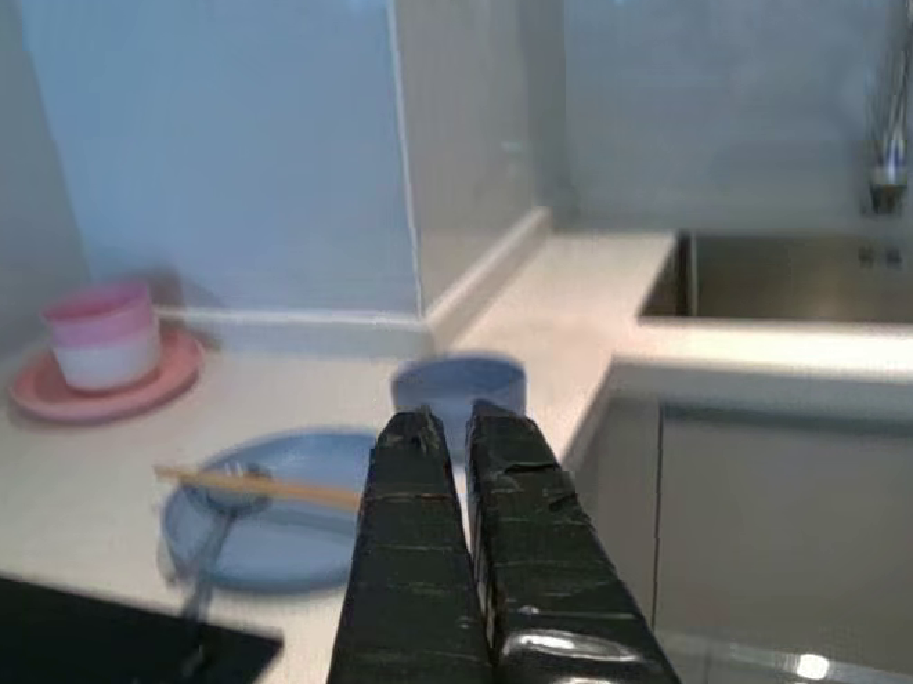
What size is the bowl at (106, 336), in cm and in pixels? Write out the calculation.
Physical span ≈ 10.0 cm
Endpoints: (54, 352), (157, 322)
Apparent span = sqrt((157 - 54)^2 + (352 - 322)^2) = 107 px
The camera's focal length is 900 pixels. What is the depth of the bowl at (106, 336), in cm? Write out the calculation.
Distance = focal length * physical span / apparent span = 900 * 10.0 / 107 = 84.1 cm
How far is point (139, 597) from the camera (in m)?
0.563
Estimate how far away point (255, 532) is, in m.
0.618
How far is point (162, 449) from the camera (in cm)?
76.9
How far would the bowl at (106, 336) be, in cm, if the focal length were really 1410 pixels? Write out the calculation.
Distance = focal length * physical span / apparent span = 1410 * 10.0 / 107 = 131.8 cm
